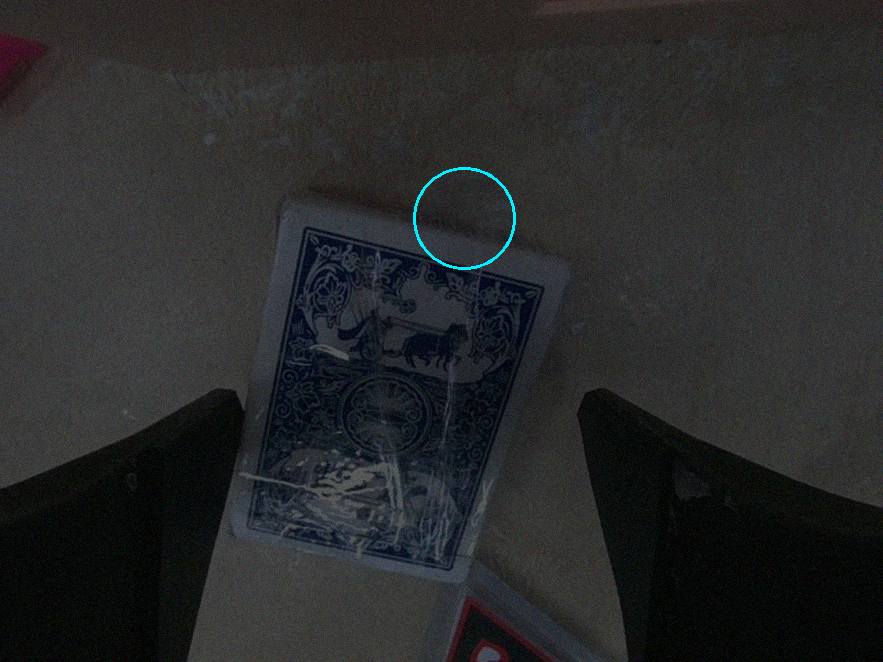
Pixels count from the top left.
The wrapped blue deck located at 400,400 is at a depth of 143 millimetres.
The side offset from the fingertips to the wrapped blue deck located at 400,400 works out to 2 millimetres to the left.
